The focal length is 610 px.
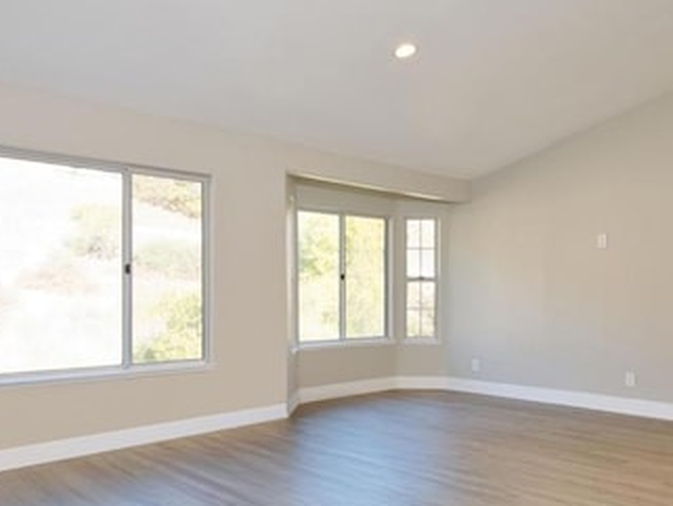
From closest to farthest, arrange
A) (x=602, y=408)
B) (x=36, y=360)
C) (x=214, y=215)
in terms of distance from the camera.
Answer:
(x=36, y=360)
(x=214, y=215)
(x=602, y=408)

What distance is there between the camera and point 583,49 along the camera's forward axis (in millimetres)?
5002

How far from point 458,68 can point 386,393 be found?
3.78 m

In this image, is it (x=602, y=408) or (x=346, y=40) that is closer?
(x=346, y=40)

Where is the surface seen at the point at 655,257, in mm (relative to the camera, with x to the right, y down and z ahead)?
(3053, 58, 6057)

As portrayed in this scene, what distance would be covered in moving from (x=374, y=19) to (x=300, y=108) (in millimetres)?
1156

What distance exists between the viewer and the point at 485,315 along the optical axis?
719cm

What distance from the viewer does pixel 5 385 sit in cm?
393

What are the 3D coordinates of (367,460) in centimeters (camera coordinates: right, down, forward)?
(21, 149, 430)

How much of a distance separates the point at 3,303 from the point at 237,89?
2.27m

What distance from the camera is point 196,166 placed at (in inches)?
197

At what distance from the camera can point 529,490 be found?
372 centimetres

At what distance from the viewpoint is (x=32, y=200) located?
4.22 metres

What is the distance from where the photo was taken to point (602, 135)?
21.1ft

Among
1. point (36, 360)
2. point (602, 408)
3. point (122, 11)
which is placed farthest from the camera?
point (602, 408)

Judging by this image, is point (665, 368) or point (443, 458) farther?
point (665, 368)

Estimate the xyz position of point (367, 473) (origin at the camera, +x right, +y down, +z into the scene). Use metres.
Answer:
(0.20, 1.47, 4.00)

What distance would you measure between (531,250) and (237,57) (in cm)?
412

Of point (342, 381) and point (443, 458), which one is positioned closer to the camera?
point (443, 458)

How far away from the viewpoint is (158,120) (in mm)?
4770

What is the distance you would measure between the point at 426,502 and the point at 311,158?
11.0 feet

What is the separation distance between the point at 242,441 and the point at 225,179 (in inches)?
85.8

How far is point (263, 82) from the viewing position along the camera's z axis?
15.0 ft
